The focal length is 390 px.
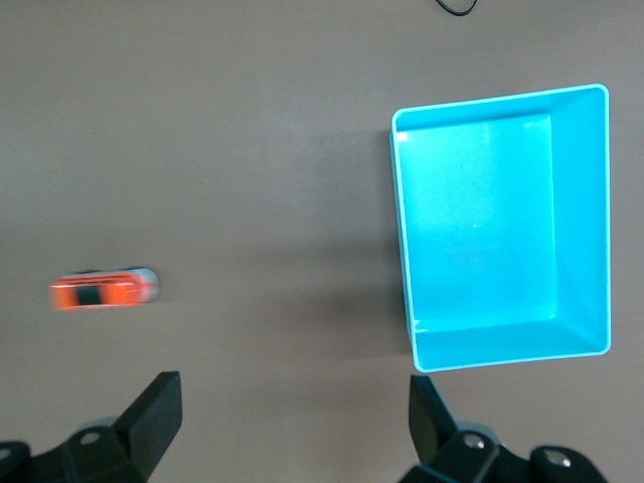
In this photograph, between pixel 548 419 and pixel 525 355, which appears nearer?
pixel 525 355

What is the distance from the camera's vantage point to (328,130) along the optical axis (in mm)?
542

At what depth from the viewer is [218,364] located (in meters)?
0.594

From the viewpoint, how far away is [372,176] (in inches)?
21.60

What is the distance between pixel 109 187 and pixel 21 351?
0.300 metres

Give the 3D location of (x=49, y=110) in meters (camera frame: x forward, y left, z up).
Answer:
(0.550, 0.392, 0.190)

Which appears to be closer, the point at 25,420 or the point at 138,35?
the point at 138,35

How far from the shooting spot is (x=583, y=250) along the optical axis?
19.38 inches

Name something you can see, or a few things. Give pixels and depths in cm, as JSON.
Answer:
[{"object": "box", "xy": [502, 226], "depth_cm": 55.1}]

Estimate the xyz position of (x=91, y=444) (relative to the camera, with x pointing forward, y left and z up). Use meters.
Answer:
(0.104, 0.063, -0.054)

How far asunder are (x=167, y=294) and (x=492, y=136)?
521 millimetres

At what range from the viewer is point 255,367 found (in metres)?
0.592

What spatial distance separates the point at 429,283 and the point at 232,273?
287 mm

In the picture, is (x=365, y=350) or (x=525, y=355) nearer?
(x=525, y=355)

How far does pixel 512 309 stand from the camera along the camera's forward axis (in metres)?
0.565

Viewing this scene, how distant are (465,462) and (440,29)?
1.825 ft

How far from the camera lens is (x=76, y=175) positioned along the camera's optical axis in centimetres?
56.2

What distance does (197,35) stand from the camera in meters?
0.530
